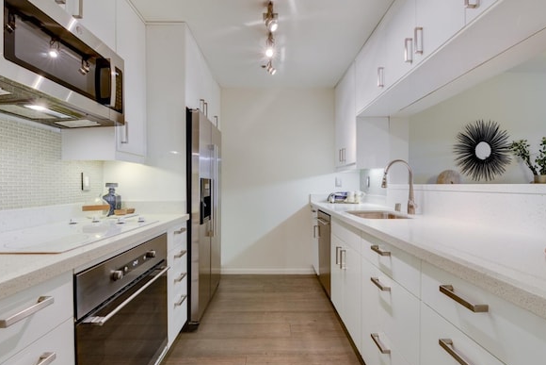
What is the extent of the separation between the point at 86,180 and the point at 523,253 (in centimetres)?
234

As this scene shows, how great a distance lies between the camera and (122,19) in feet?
5.61

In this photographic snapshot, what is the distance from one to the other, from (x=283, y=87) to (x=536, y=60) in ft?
7.94

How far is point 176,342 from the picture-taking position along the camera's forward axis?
185cm

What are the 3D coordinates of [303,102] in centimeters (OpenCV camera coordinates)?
(39, -103, 335)

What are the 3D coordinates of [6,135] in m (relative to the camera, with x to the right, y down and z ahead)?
(-1.33, -0.23, 1.30)

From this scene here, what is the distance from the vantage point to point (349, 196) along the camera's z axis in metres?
2.99

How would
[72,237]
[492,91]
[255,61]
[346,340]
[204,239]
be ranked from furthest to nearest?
1. [255,61]
2. [204,239]
3. [346,340]
4. [492,91]
5. [72,237]

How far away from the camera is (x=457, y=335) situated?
0.78 meters

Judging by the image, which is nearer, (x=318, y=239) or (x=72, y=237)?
(x=72, y=237)

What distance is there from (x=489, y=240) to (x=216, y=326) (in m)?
1.90

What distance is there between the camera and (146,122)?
6.48 ft

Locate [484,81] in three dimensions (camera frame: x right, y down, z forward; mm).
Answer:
(1242, -592, 1541)

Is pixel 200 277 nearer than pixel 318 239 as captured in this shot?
Yes

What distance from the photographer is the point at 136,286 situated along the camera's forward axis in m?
1.23

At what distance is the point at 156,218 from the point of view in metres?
1.73

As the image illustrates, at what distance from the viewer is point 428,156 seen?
2.03 metres

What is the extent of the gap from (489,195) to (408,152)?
45.4 inches

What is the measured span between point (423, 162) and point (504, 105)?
28.4 inches

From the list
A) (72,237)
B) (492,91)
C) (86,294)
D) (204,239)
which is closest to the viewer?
(86,294)

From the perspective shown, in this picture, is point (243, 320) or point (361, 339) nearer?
point (361, 339)

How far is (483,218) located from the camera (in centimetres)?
135

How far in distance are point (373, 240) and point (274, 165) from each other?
207cm
